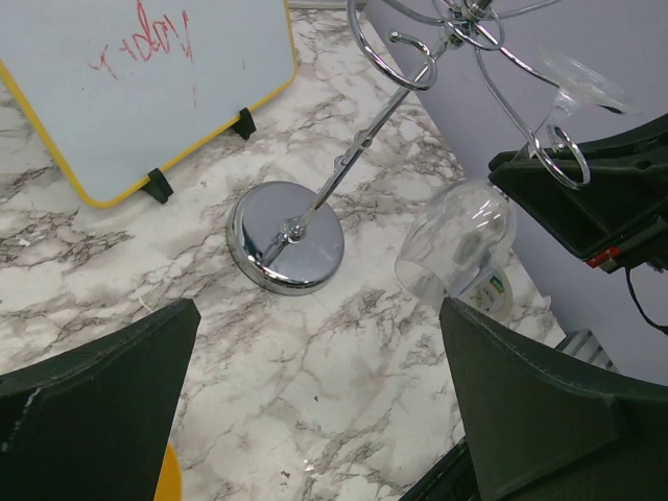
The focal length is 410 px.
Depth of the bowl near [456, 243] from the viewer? 28.3 cm
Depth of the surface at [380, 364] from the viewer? 49.7 cm
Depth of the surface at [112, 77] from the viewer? 36.5 cm
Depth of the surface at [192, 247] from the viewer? 44.6 cm
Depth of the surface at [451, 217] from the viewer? 28.2 cm
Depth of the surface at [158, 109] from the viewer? 41.3 cm
